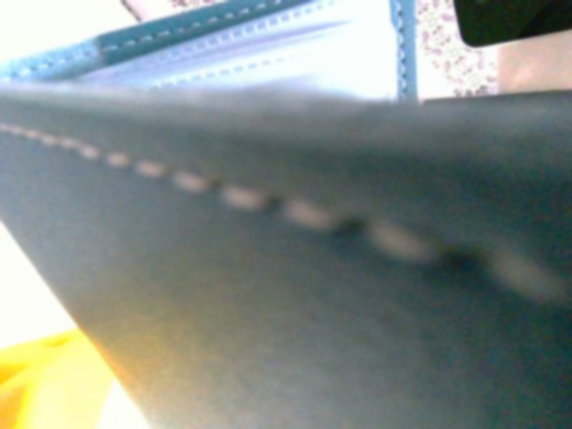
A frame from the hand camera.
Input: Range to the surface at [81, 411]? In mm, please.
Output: 82
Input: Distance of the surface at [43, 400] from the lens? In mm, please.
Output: 69
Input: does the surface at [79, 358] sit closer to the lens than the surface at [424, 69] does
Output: Yes
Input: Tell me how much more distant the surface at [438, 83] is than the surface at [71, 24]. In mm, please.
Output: 130
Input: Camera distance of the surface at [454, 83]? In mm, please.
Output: 568
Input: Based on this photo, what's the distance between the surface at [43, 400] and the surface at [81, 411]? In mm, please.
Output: 16
